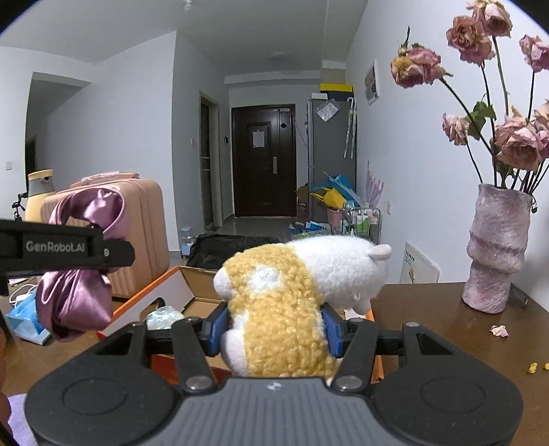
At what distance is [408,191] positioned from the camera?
131.9 centimetres

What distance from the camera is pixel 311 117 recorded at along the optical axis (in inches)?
103.13

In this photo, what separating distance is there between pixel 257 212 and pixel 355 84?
3037 mm

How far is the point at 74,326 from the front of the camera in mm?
115

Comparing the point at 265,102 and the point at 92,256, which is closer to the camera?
the point at 92,256

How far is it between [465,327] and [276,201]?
4.538 m

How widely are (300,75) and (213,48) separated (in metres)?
1.672

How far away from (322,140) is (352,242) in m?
2.855

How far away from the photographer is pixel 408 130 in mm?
1225

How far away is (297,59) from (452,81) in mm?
3353

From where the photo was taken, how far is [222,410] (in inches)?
1.82

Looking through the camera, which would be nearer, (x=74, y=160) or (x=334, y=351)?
(x=334, y=351)

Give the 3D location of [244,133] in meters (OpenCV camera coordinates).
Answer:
(-0.575, -2.104, 4.386)

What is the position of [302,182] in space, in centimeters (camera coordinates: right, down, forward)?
(50.7, -119.9, 458.3)

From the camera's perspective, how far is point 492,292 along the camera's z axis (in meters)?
0.348

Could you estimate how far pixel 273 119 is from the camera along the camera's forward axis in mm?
4250

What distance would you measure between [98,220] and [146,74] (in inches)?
121.68

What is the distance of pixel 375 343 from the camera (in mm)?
77

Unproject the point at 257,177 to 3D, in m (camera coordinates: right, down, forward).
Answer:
(-0.335, -1.301, 4.625)

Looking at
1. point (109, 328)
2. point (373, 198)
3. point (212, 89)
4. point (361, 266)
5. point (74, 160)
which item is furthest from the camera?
point (212, 89)

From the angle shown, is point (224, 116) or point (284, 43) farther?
point (224, 116)

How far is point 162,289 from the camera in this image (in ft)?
1.297

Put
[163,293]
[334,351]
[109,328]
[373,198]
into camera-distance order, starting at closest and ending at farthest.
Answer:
[334,351] < [109,328] < [163,293] < [373,198]
